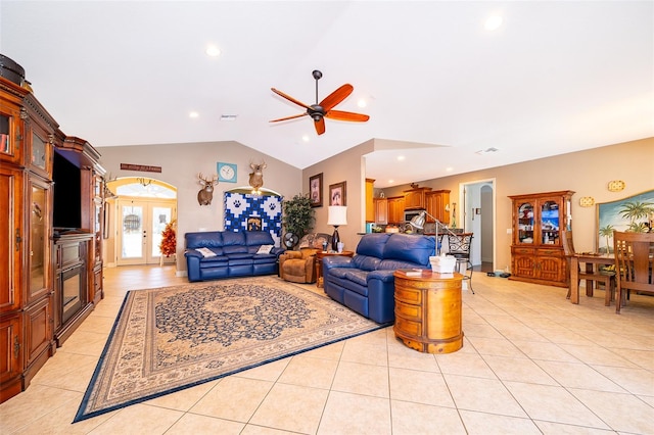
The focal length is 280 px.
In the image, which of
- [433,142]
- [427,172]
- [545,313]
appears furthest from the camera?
[427,172]

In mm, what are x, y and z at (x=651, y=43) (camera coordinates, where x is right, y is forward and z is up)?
(2833, 2438, 1521)

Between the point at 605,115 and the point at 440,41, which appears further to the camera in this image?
the point at 605,115

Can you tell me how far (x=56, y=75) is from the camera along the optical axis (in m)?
2.92

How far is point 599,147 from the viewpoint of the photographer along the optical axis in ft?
16.3

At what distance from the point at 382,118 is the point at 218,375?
3.87 metres

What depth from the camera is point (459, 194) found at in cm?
719

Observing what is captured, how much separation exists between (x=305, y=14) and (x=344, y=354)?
10.2 feet

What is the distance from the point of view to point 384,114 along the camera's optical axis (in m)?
4.18

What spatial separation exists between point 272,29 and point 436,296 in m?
2.99

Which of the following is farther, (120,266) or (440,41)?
(120,266)

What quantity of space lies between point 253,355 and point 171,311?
1.80 metres

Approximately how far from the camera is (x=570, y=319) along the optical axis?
3297 mm

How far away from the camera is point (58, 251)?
2.62 metres

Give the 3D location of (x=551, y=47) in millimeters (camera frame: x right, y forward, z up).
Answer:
(2078, 2586, 1576)

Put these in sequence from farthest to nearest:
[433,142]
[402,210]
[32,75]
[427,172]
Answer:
[402,210]
[427,172]
[433,142]
[32,75]

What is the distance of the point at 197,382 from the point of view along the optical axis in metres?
1.97

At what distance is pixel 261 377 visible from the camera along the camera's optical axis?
205 cm

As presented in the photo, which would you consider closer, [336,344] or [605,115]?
[336,344]

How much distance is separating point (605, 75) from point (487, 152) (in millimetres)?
2576

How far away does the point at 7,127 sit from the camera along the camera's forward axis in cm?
187

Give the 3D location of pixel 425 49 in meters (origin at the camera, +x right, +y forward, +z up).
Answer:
(1.00, 2.84, 1.71)

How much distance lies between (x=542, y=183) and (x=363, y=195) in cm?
377
